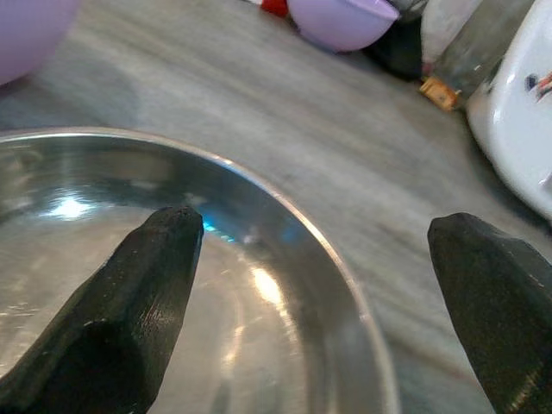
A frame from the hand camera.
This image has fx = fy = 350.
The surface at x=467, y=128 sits 399 mm from the camera.
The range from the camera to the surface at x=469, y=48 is 473 mm.
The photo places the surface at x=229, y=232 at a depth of 148 mm.
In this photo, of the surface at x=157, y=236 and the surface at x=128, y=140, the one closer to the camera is the surface at x=157, y=236.
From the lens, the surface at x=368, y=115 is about 323 mm away.
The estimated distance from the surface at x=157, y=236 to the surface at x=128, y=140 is 71 mm.
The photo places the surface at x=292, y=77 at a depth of 315 mm.
